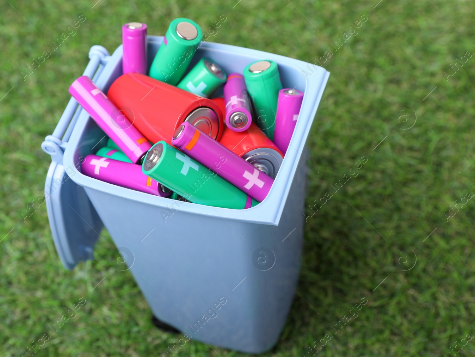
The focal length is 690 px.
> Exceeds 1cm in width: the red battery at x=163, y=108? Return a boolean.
True
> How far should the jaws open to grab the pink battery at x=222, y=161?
About 1cm
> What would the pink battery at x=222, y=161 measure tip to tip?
About 4cm
